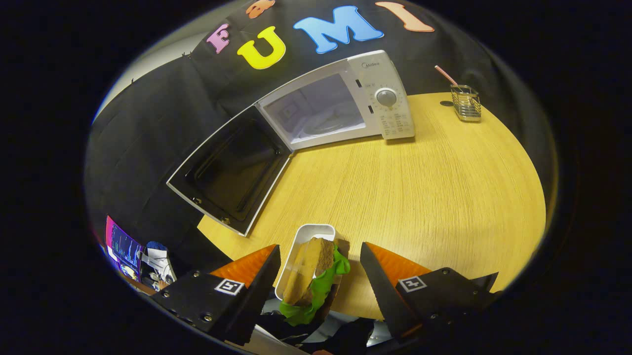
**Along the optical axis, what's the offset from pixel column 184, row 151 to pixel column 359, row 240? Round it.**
-52 cm

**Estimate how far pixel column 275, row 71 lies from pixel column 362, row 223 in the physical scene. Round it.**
93 cm

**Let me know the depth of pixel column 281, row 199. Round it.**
43 cm

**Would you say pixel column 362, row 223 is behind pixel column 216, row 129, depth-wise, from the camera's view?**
No

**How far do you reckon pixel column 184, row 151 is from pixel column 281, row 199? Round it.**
90 cm

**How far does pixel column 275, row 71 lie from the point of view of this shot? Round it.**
65 cm

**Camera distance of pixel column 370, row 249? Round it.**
12 cm

